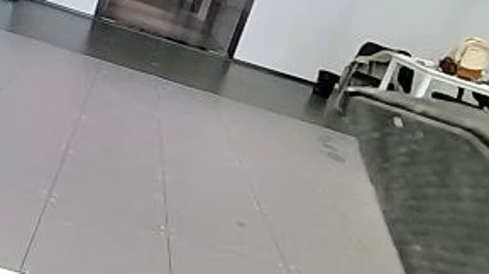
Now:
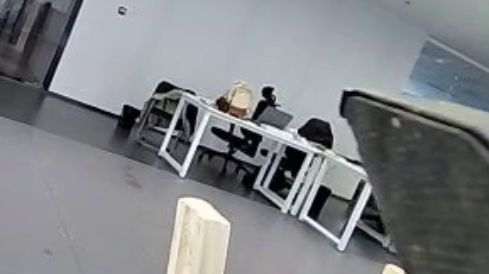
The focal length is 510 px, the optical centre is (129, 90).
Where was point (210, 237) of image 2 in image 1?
hidden
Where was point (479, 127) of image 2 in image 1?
on the gripper
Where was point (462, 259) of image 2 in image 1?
on the gripper
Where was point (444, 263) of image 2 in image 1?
on the gripper
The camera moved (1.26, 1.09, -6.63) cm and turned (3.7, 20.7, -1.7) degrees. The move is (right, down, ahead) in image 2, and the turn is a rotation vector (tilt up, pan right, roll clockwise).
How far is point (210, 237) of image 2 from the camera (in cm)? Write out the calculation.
Match in image 1: hidden, so can't triangulate
Depth ≈ 26.9 cm
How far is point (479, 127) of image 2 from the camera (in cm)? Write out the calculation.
Match in image 1: it moves with the camera, so can't triangulate
Depth ≈ 6.4 cm
